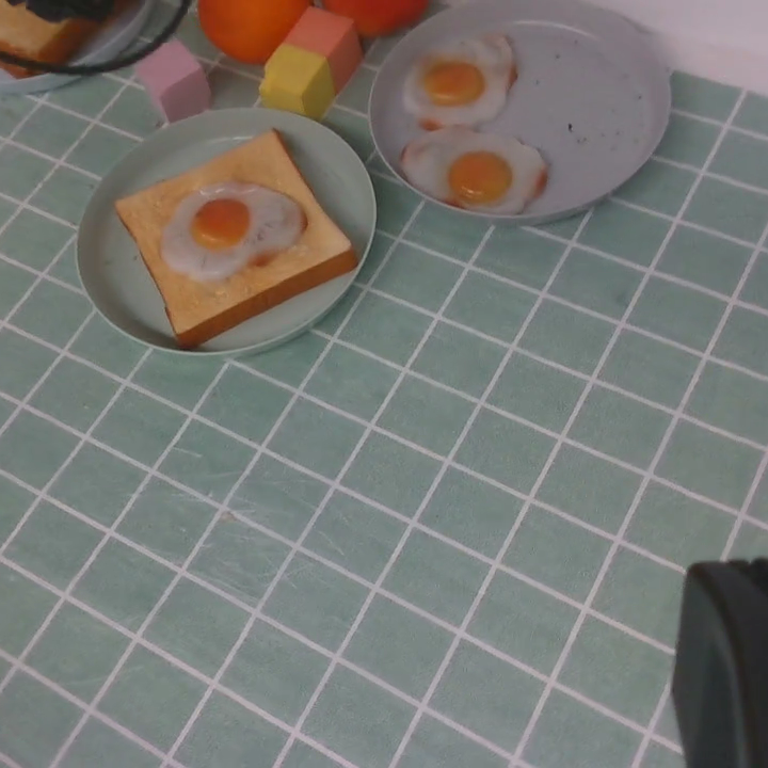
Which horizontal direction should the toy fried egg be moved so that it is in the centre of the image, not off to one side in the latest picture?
right
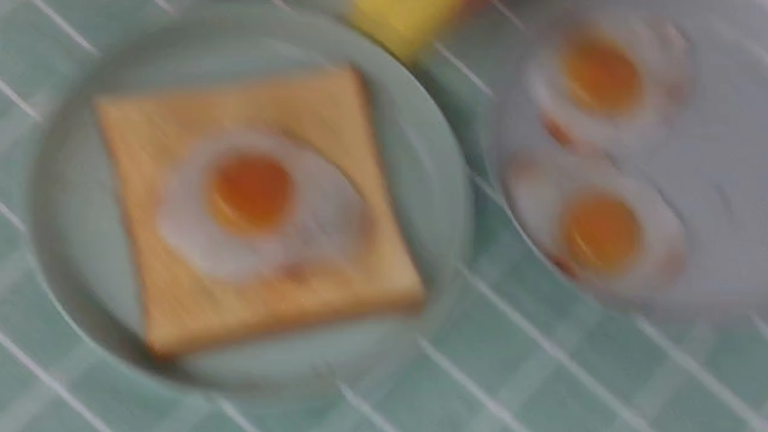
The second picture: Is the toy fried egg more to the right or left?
left
